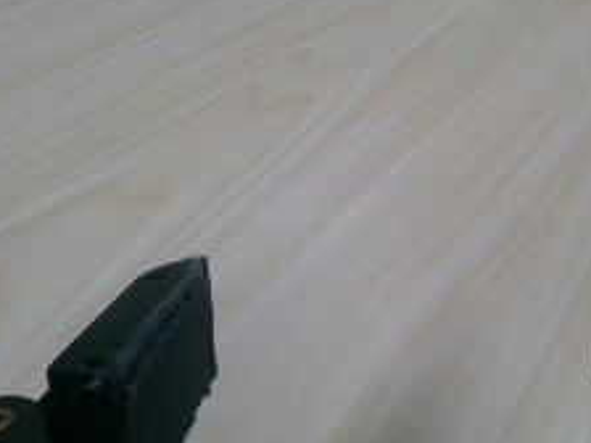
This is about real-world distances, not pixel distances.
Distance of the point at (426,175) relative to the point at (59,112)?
5.6 inches
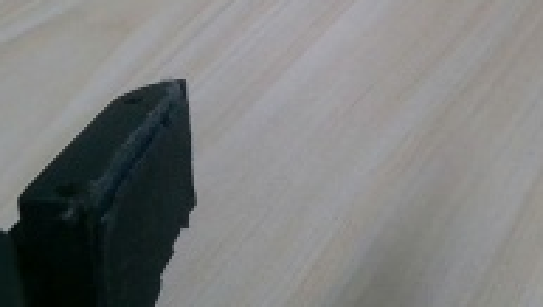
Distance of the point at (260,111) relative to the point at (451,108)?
2.4 inches
